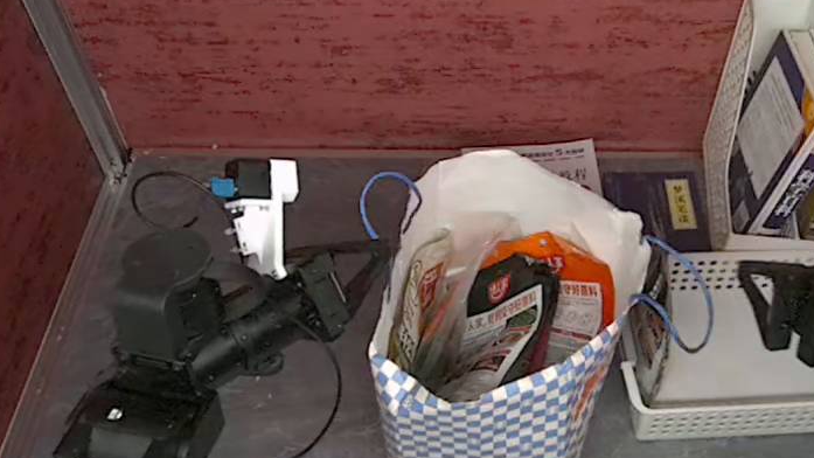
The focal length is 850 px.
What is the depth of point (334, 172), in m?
1.218
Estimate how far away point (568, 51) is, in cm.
113.0
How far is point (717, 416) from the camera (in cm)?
92.2
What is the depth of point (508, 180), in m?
0.866
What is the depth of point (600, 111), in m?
1.210
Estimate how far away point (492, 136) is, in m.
1.259
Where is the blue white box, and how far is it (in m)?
(795, 119), 0.986 m
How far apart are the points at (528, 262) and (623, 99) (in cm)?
39.1
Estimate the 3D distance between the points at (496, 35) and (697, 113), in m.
0.320
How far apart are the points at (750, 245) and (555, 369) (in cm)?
46.9
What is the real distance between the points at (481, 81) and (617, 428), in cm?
50.5
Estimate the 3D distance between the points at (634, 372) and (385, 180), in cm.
38.5
